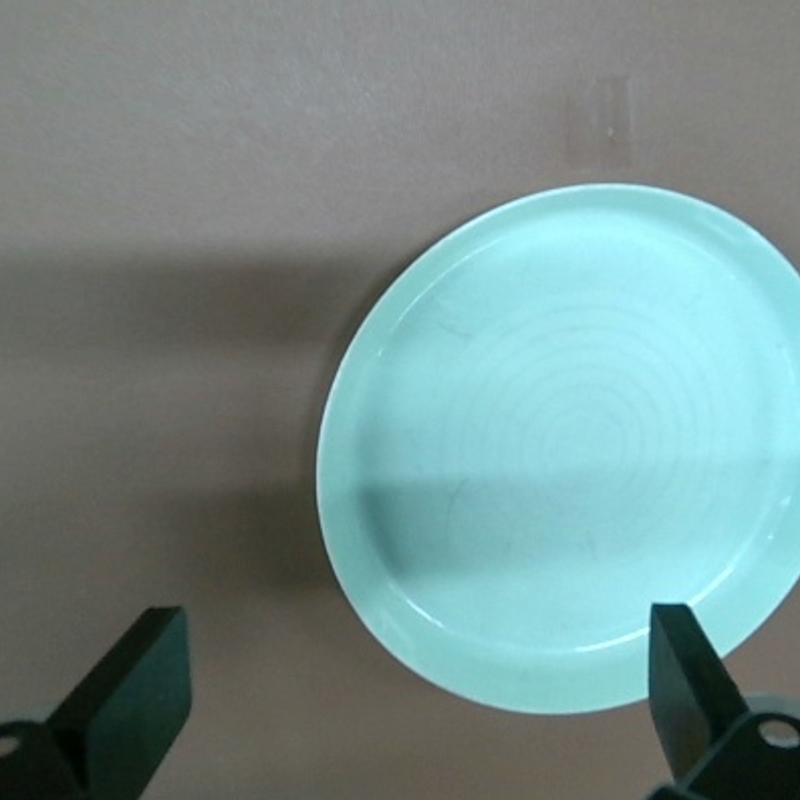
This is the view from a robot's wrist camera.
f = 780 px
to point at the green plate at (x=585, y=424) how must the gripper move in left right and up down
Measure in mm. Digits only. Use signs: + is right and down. (51, -19)
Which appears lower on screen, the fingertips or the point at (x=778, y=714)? the point at (x=778, y=714)
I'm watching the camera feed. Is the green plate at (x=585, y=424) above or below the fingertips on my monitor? above
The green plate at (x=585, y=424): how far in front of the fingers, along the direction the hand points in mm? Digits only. 111
